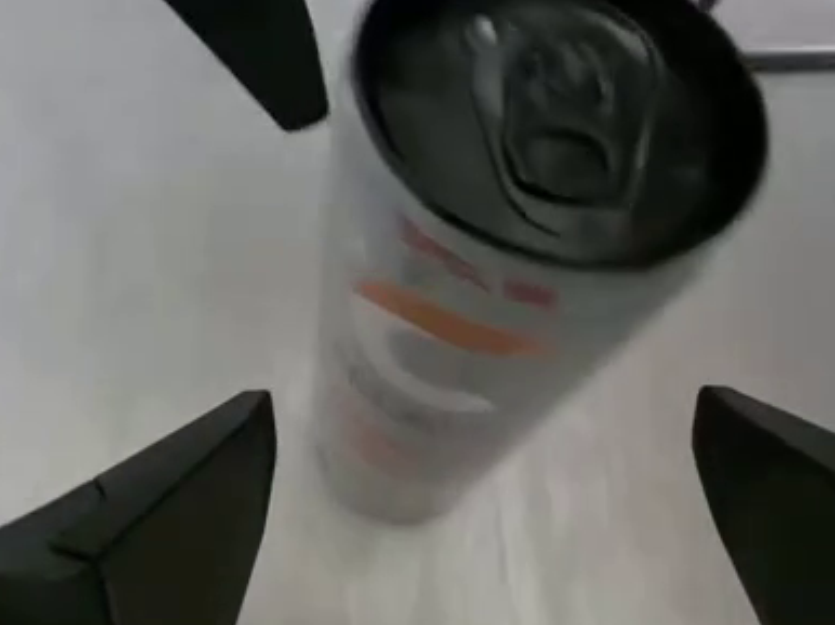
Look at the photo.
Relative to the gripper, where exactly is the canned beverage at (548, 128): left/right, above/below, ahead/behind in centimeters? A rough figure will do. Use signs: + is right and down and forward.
[1, -5, 1]
